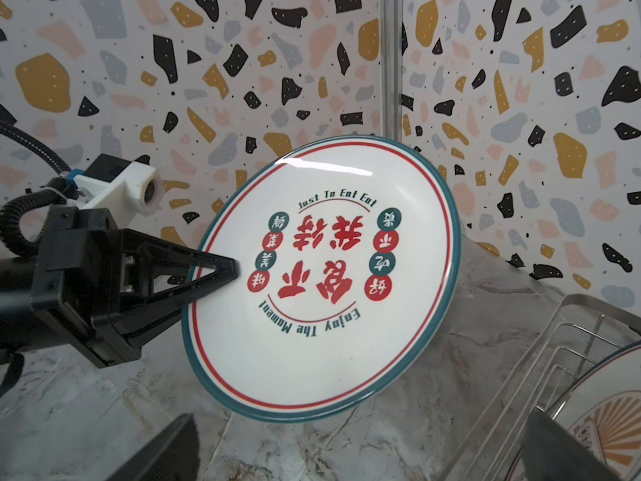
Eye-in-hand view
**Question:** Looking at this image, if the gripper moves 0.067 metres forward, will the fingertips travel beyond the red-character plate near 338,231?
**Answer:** nope

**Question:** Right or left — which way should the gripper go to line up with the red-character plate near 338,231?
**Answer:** left

